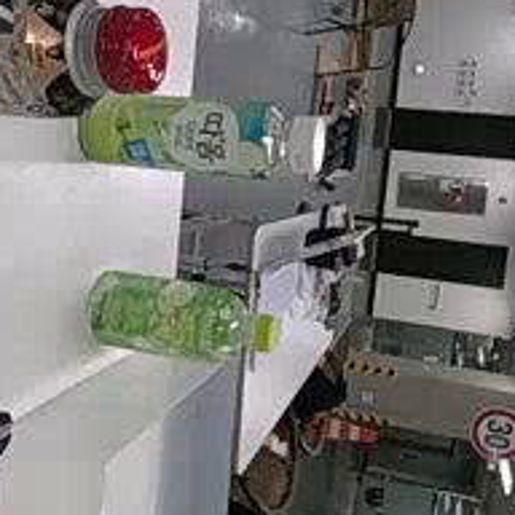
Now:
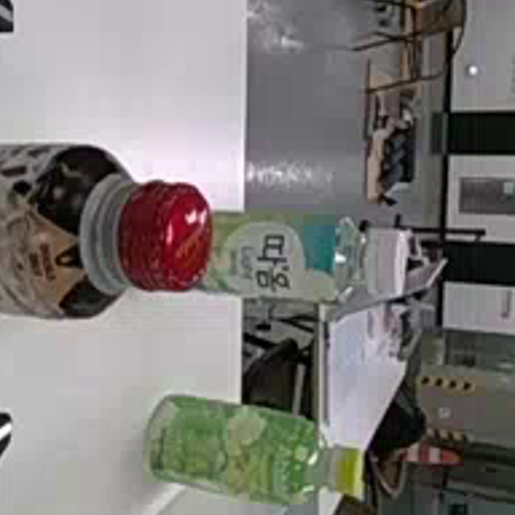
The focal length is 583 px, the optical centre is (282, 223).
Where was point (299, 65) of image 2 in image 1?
[250, 43]
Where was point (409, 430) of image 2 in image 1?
[330, 395]
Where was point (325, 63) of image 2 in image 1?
[277, 43]
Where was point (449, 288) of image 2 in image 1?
[381, 279]
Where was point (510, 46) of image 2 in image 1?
[456, 49]
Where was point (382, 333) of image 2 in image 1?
[311, 298]
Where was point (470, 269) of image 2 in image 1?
[402, 261]
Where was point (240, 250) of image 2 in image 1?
[184, 125]
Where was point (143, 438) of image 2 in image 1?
[85, 301]
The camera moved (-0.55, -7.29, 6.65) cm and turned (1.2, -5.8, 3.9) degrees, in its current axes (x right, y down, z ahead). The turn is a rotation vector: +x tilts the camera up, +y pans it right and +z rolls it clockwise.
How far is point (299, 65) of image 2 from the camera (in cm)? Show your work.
Same point in image 1: (250, 43)
Lens distortion: small
Corrected for the turn = (250, 43) rotated by (-1.2, 5.8, -3.9) degrees = (297, 57)
Disparity in y = 57 − 65 = -8 px, too small to triangulate
Depth by eye ≈ 341.6 cm
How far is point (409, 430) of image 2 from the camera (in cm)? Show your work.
Same point in image 1: (330, 395)
Lens distortion: small
Corrected for the turn = (330, 395) rotated by (-1.2, 5.8, -3.9) degrees = (403, 405)
Disparity in y = 405 − 430 = -25 px
Pixels from centre = 405 − 223 = 182 px
Depth = (focal length × move down − pixels from centre × move ahead) ÷ disparity = (583 × (-7.29) − 182 × 6.65) ÷ (-25) = (-4250.07 − 1210.3) ÷ (-25) = -5460.37 ÷ (-25) = 218.4 cm
